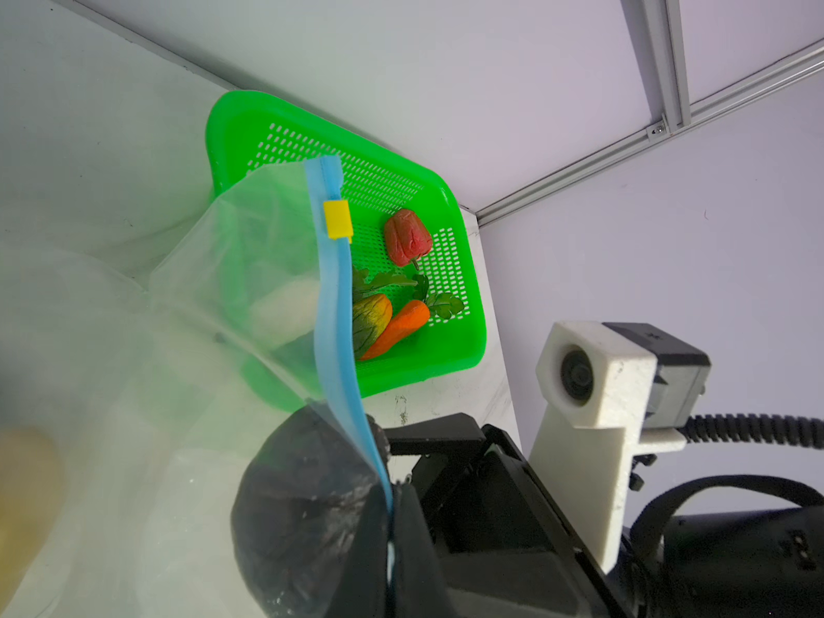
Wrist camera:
The actual distance between the carrot located at <410, 319> and the light blue zipper strip located at <324, 172> is close to 38.3 centimeters.
Of the carrot located at <410, 319> and the light blue zipper strip located at <324, 172>, the camera is closer to the light blue zipper strip.
In reality, the red pepper located at <407, 237> is 6.4 centimeters wide.
